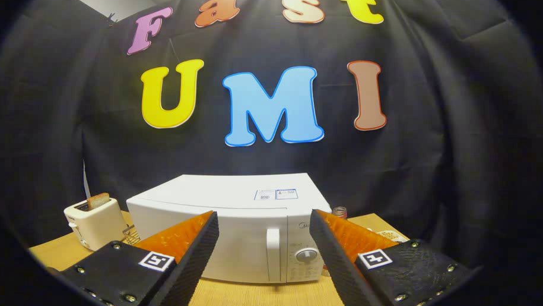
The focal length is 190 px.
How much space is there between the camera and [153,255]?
0.070 metres

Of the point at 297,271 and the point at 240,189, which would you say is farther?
the point at 240,189

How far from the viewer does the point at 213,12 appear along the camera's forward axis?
629mm

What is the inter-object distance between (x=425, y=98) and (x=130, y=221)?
1.285m

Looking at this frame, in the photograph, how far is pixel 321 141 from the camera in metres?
0.627

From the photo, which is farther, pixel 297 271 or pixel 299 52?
pixel 299 52

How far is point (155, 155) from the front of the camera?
67.1 cm

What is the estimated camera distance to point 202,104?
654mm

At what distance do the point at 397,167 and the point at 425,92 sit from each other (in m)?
0.357

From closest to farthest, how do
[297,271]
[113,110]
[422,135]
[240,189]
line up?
[297,271] < [240,189] < [422,135] < [113,110]

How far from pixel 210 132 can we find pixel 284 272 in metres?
0.551

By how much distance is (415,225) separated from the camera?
0.601 meters

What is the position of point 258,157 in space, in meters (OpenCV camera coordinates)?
(-0.044, 0.016, 0.651)

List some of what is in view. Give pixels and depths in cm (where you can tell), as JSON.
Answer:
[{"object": "white microwave", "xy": [237, 212], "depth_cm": 28.4}, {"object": "small jar", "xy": [339, 211], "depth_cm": 31.8}, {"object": "round dial", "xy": [307, 255], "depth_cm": 28.1}, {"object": "white toaster", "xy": [93, 223]}]

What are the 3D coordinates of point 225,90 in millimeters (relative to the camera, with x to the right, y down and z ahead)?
(-163, -255, 644)

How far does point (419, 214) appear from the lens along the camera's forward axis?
1.935ft

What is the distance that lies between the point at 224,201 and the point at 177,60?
69.7cm

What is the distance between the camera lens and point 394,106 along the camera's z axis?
0.588 metres
